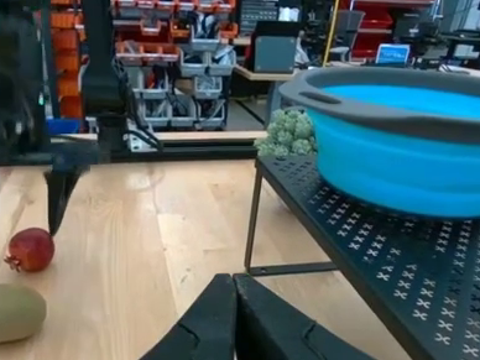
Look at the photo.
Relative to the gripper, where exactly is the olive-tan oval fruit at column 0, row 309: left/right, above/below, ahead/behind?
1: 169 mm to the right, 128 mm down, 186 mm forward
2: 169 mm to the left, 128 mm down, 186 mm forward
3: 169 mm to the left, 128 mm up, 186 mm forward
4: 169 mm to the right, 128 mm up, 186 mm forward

2

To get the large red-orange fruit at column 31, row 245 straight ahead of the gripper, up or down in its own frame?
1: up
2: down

2

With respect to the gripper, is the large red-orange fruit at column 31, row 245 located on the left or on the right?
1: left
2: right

1

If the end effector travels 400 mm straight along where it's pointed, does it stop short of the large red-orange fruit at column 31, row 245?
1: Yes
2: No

2

